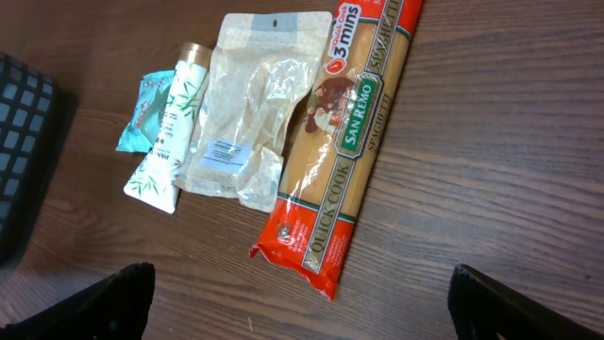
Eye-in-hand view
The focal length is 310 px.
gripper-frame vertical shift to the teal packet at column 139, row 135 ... down by 5.6 cm
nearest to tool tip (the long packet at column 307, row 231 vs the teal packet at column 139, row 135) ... the long packet
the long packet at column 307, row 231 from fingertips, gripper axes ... right by 0.6 cm, down by 8.7 cm, forward by 14.5 cm
